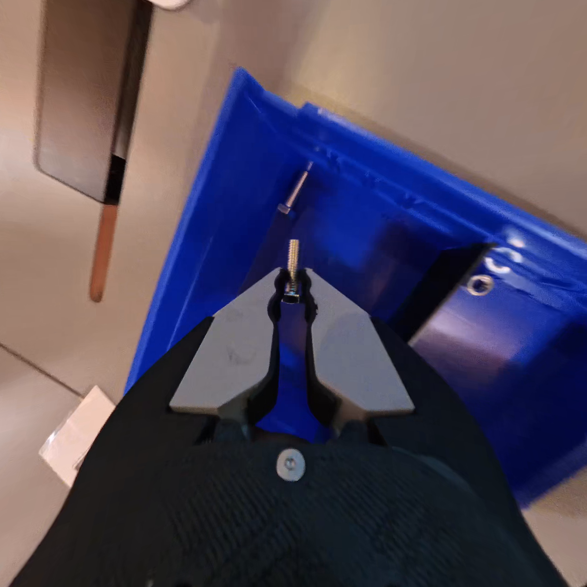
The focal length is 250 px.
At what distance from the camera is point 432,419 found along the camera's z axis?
0.06 meters

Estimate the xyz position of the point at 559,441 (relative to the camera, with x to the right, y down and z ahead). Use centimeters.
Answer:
(18.7, 10.4, 17.3)

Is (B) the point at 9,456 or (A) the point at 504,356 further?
(B) the point at 9,456

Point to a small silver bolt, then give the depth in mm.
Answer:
[293, 255], 143 mm

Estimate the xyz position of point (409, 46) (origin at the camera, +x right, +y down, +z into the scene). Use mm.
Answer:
(81, -172, 171)

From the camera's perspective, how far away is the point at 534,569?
0.04 m

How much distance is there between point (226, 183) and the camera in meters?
0.14

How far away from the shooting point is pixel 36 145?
0.26m

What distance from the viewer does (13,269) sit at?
319mm

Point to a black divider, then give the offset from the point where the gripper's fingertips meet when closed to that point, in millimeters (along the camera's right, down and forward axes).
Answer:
[444, 282], offset (92, 8, -3)

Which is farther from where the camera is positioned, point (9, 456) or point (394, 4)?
point (9, 456)

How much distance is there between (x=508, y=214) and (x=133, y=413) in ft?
0.48

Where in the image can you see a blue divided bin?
(365, 203)

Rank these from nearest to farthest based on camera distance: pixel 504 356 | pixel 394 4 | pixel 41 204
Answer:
1. pixel 394 4
2. pixel 504 356
3. pixel 41 204

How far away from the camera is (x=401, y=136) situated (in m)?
0.18

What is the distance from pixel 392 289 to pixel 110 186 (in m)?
0.30

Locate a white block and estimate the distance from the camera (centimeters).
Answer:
(75, 427), 36.5 centimeters

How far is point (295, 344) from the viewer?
0.25 meters

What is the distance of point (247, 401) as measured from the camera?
0.222 ft

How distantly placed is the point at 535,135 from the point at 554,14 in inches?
2.60

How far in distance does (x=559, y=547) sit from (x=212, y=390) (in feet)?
1.26
